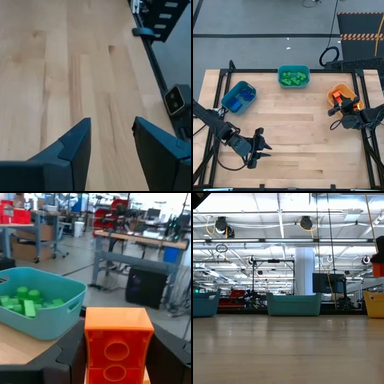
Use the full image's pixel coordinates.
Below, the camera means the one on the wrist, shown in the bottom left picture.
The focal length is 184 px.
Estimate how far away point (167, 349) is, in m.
0.069
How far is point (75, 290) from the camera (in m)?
0.408
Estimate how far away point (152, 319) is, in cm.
208.1
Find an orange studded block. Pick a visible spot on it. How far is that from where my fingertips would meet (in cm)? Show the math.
Where the fingertips would meet: at (113, 326), depth ≈ 10.9 cm
Orange studded block: at (118, 349), depth ≈ 8.6 cm
Forward = object depth − fingertip depth = 8.6 − 10.9 = -2.3 cm
Right of the fingertips ≈ 0.0 cm
Down from the fingertips ≈ 0.6 cm
Straight-line distance = √(forward² + right² + down²) = √((-2.3)² + 0.0² + 0.6²) = 2.4 cm
